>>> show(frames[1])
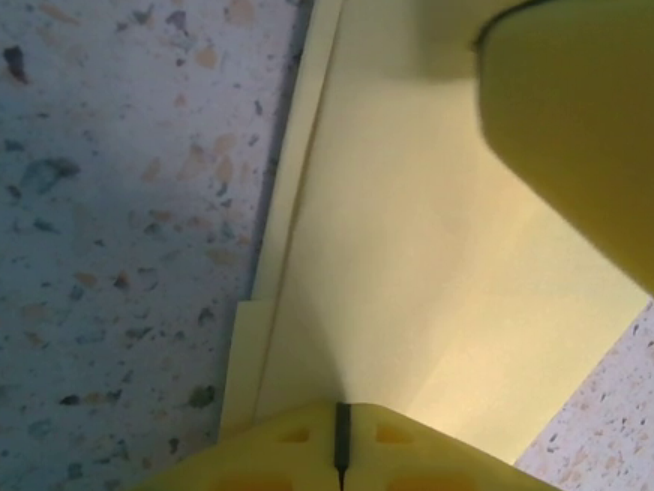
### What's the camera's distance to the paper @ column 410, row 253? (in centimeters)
Approximately 9.1cm.

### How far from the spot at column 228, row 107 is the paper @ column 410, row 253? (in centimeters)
Approximately 3.7cm.

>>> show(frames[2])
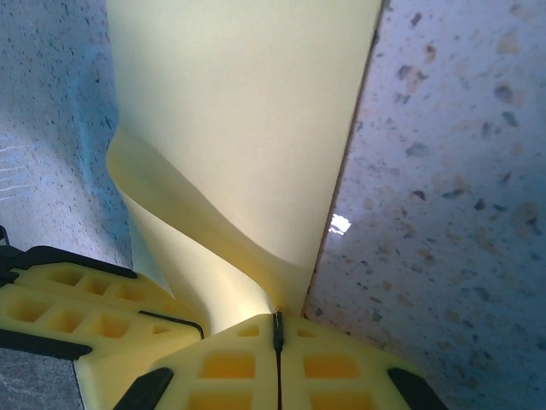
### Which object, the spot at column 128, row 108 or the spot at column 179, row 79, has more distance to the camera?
The spot at column 128, row 108.

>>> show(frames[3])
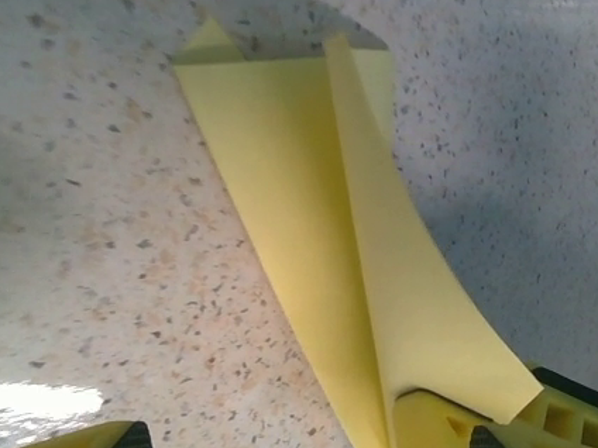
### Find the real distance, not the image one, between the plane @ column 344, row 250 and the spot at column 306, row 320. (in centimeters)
Approximately 2.7cm.

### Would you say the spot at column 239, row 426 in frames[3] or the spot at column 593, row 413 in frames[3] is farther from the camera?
The spot at column 239, row 426 in frames[3].

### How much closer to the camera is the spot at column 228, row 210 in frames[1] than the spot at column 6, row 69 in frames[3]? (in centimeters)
3.1cm.

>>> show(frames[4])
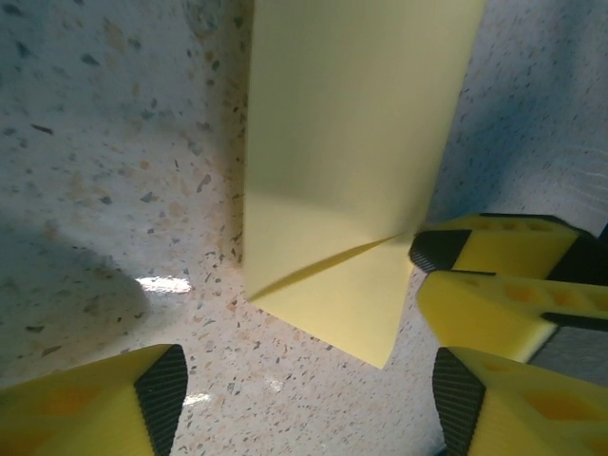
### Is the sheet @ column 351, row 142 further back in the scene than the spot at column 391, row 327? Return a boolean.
False

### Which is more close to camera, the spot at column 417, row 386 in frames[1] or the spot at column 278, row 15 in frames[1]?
The spot at column 278, row 15 in frames[1].

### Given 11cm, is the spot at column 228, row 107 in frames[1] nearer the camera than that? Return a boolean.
True

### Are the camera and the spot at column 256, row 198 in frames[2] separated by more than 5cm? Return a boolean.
True

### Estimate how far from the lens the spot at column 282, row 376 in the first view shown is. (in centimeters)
Approximately 8.7cm.

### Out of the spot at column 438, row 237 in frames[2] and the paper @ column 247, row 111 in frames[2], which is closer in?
The spot at column 438, row 237 in frames[2].

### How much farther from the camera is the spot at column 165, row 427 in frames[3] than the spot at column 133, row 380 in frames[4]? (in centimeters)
8.9cm.

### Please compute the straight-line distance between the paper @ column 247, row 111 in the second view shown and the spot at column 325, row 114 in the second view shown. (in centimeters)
Approximately 2.2cm.

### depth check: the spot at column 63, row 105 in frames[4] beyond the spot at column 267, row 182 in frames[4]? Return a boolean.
False

